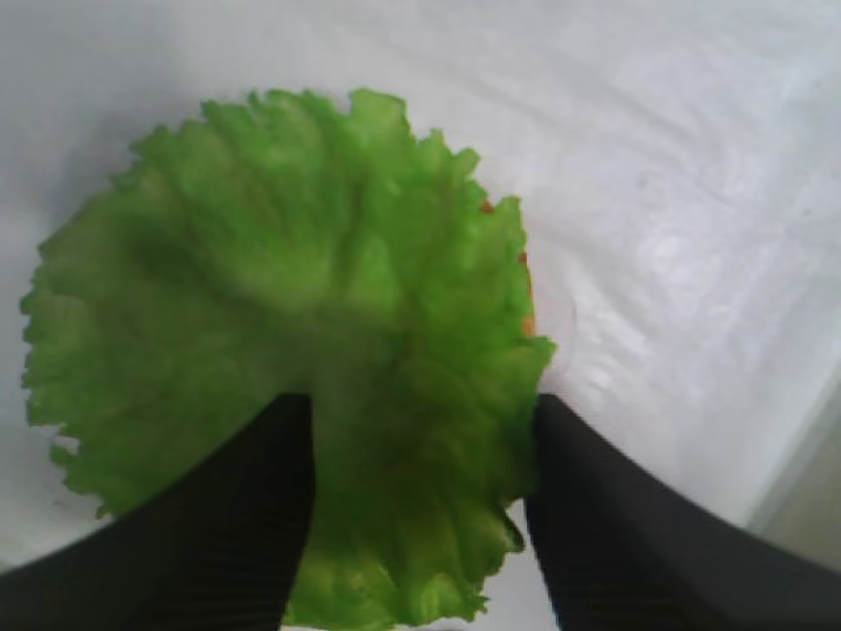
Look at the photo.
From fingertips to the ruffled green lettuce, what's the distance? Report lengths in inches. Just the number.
1.8
